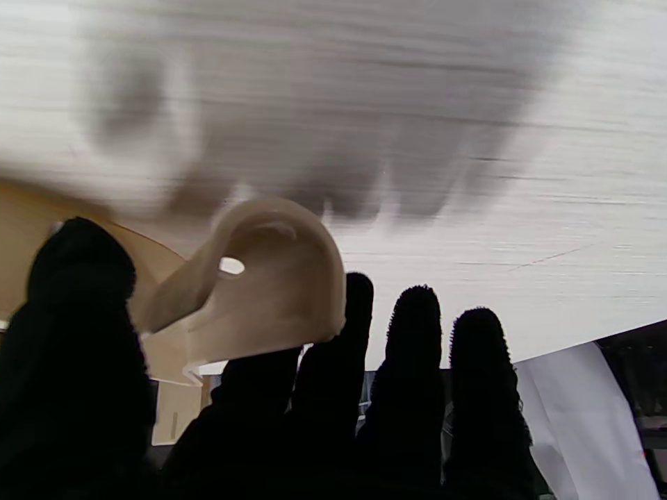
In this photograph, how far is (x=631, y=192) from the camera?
14.4 centimetres

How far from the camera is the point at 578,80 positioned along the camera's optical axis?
9.8 centimetres

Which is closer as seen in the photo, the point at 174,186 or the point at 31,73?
the point at 31,73

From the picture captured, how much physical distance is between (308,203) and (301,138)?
35mm

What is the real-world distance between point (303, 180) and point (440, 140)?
4.8 cm

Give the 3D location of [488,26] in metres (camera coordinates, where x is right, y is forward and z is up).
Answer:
(0.035, 0.086, 0.051)

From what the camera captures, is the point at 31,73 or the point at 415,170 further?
the point at 415,170

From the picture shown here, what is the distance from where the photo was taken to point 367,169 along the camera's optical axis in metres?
0.130

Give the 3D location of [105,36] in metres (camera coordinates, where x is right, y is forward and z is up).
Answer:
(-0.052, 0.087, 0.048)

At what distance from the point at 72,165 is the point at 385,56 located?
106mm

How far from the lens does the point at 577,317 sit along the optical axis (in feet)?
0.964

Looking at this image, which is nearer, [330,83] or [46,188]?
[330,83]

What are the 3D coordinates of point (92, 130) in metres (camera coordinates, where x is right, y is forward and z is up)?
(-0.071, 0.113, 0.035)

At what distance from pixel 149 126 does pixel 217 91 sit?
0.026 meters

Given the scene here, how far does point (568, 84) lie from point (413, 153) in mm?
45

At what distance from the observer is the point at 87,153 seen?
0.122 m

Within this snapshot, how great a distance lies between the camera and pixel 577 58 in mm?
93

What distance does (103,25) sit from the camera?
8.5cm

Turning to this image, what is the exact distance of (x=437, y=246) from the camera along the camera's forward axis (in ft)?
0.596

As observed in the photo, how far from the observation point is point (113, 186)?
0.450 ft

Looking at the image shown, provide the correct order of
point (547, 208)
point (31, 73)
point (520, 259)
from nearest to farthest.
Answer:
point (31, 73), point (547, 208), point (520, 259)

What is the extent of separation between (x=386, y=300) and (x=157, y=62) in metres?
0.188

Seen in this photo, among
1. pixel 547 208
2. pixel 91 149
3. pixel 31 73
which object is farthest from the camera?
pixel 547 208
